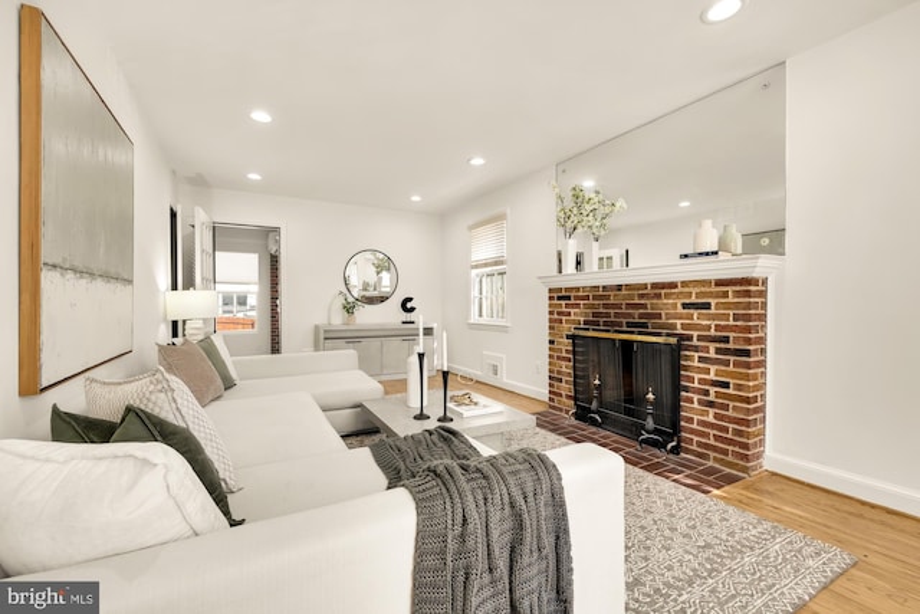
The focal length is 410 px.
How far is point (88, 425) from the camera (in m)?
1.01
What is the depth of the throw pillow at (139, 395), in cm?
121.2
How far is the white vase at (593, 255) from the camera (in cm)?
358.8
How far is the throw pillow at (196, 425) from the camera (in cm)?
133.0
